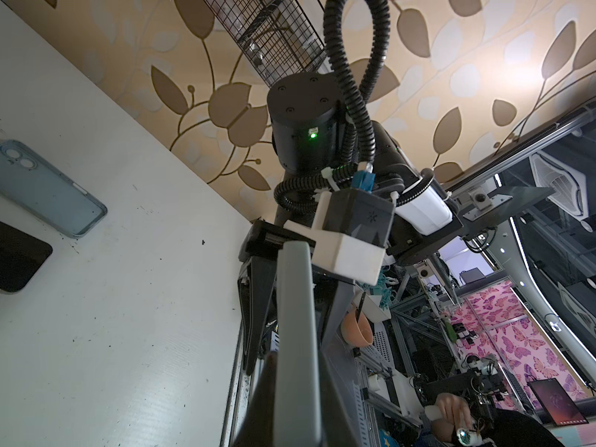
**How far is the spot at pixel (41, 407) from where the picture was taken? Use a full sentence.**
The estimated depth of the spot at pixel (41, 407) from the camera is 26.8 cm.

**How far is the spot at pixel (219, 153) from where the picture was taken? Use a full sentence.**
The estimated depth of the spot at pixel (219, 153) from the camera is 70.9 cm.

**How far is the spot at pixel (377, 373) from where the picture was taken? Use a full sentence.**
The estimated depth of the spot at pixel (377, 373) from the camera is 94.0 cm.

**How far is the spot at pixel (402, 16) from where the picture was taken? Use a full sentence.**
The estimated depth of the spot at pixel (402, 16) from the camera is 52.9 cm.

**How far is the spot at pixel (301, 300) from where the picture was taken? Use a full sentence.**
The estimated depth of the spot at pixel (301, 300) from the camera is 7.2 cm.

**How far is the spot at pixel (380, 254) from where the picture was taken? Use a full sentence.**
The estimated depth of the spot at pixel (380, 254) from the camera is 13.5 cm.

